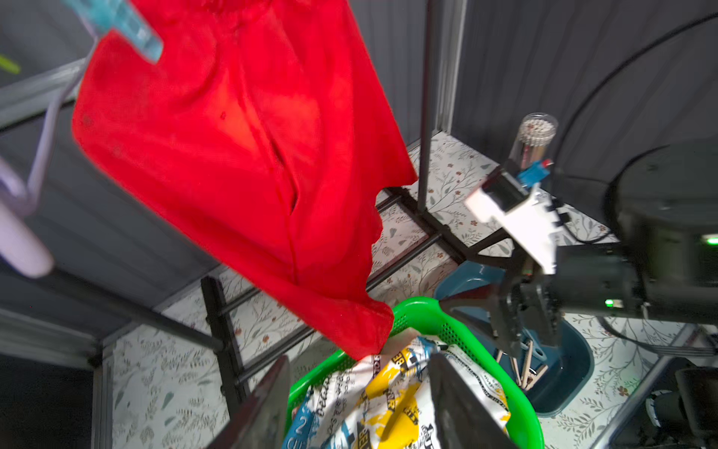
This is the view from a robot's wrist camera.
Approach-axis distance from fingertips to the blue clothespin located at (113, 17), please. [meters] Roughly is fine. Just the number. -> 0.09
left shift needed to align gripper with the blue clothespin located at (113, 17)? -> Yes
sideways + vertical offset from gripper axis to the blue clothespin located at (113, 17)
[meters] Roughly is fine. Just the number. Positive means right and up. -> (-0.12, 0.12)
